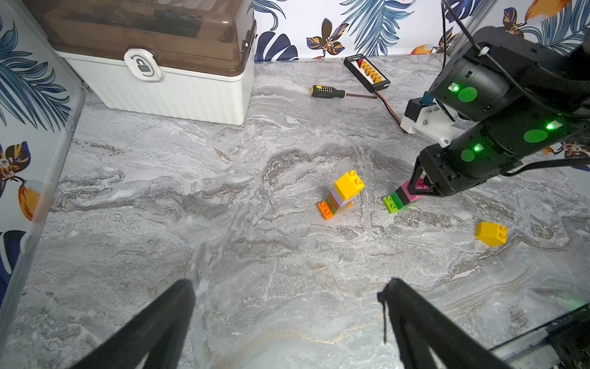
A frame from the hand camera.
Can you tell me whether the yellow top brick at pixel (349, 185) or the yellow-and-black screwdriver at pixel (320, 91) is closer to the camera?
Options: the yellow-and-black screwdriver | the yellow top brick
the yellow top brick
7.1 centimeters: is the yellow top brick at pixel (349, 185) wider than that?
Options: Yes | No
No
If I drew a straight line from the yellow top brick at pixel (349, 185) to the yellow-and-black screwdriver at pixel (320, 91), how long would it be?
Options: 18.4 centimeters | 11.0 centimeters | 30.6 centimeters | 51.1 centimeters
30.6 centimeters
